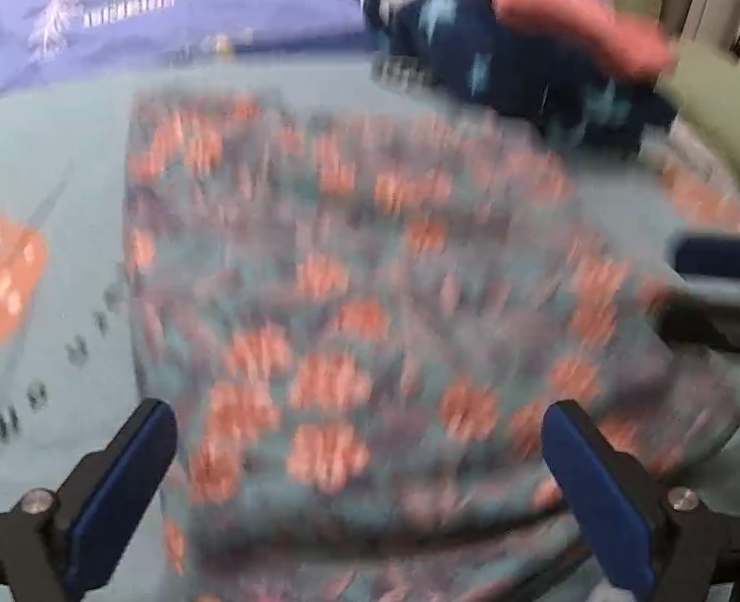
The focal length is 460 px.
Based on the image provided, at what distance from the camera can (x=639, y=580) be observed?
0.201 feet

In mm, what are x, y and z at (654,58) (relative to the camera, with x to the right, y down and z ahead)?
(266, -219, 317)

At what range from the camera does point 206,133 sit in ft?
0.803

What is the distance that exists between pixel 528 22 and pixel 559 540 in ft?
1.103

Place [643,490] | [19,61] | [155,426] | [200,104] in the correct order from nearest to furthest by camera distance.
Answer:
[643,490], [155,426], [200,104], [19,61]

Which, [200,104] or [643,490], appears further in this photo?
[200,104]

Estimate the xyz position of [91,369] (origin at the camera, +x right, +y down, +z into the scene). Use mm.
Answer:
(-116, 30, 164)

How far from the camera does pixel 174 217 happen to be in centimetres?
19.3

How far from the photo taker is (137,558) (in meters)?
0.119

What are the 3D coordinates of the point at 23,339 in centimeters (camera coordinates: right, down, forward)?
(-16.0, 2.0, 16.6)

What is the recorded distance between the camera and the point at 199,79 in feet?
1.268

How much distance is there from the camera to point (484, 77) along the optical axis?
0.325 m

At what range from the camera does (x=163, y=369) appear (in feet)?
0.461

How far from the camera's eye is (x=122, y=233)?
0.211m

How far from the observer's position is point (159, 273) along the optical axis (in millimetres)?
169

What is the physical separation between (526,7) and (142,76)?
37.5 cm

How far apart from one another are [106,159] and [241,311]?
0.196 m

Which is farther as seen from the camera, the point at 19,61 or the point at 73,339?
the point at 19,61

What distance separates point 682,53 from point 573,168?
1246 millimetres

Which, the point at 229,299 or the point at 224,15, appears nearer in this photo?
the point at 229,299

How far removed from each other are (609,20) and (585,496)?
1.463ft

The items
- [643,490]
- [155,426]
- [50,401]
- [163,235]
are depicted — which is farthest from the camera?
[163,235]

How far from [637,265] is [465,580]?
0.206 metres
